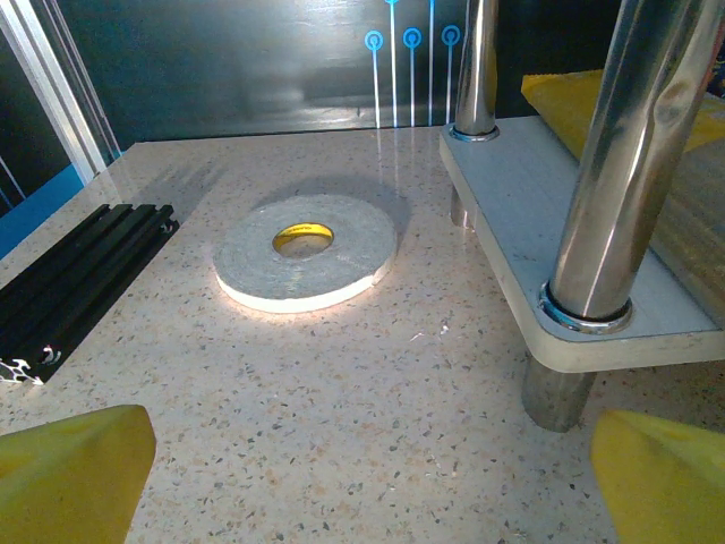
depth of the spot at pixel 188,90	464mm
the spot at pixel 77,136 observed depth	462mm
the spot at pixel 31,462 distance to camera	68mm
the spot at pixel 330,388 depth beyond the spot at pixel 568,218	73mm
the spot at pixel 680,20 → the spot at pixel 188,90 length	468mm
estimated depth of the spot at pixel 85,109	456mm
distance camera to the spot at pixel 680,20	95mm
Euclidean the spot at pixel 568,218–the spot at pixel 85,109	499mm
